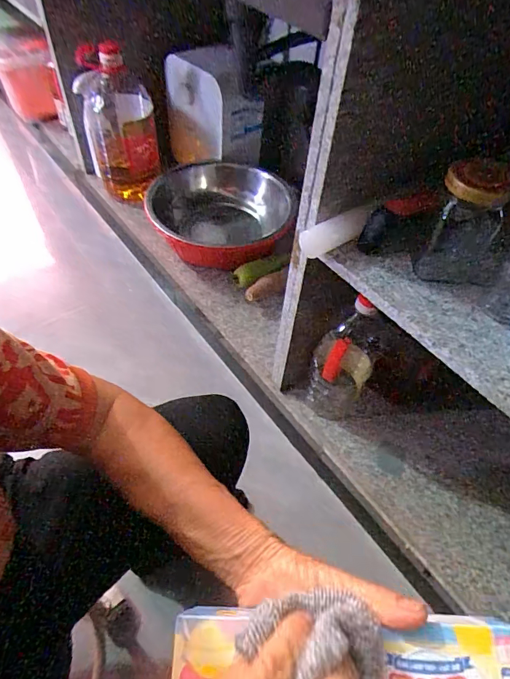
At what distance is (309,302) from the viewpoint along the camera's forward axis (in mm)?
622

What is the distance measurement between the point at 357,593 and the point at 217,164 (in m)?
1.051

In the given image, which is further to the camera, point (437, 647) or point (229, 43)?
point (229, 43)

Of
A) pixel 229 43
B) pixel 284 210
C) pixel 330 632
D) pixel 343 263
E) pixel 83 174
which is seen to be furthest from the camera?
pixel 83 174

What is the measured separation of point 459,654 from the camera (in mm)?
230

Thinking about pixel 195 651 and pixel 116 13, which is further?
pixel 116 13

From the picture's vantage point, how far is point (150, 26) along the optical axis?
0.951m

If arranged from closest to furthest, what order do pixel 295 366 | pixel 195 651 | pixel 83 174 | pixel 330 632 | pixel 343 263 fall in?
1. pixel 330 632
2. pixel 195 651
3. pixel 343 263
4. pixel 295 366
5. pixel 83 174

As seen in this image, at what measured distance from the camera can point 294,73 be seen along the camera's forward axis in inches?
35.26

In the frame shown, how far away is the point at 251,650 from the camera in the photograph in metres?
0.213

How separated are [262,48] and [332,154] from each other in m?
0.585

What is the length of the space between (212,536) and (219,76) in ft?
3.403

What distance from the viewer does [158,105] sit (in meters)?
1.100

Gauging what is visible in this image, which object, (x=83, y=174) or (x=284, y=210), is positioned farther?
(x=83, y=174)

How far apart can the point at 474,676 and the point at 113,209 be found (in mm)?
1177

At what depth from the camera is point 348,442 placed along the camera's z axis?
75.0 centimetres

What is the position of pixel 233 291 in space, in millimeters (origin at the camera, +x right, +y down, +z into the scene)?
(-48, -109, 949)

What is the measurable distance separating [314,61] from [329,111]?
1.649ft

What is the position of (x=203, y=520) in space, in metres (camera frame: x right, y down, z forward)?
(-0.039, 0.136, 0.317)

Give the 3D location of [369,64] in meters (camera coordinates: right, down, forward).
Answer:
(0.099, -0.237, 0.363)

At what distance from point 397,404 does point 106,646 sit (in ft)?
1.901

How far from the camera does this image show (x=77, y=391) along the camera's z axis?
0.328 metres

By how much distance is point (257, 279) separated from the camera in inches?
36.73
